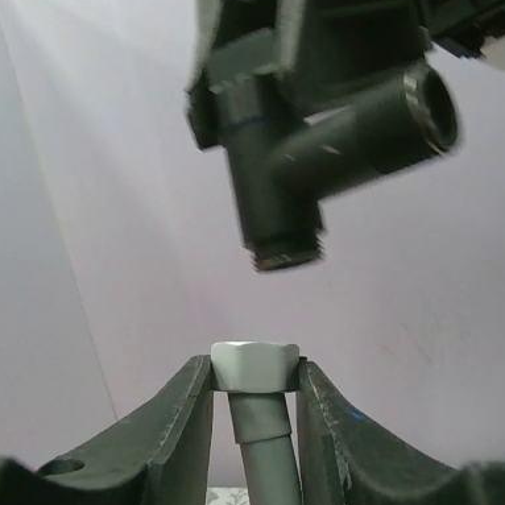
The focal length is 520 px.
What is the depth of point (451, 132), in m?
0.11
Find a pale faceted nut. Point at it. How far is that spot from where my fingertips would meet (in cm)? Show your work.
Where the fingertips would meet: at (255, 369), depth ≈ 14.9 cm
Pale faceted nut: at (248, 367), depth ≈ 13.6 cm
Ahead = object depth − fingertip depth = 13.6 − 14.9 = -1.3 cm
Right of the fingertips ≈ -0.2 cm
Down from the fingertips ≈ -0.2 cm
Straight-line distance = √(ahead² + right² + down²) = √((-1.3)² + (-0.2)² + (-0.2)²) = 1.3 cm
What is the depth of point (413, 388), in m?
0.75
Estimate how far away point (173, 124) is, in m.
0.79
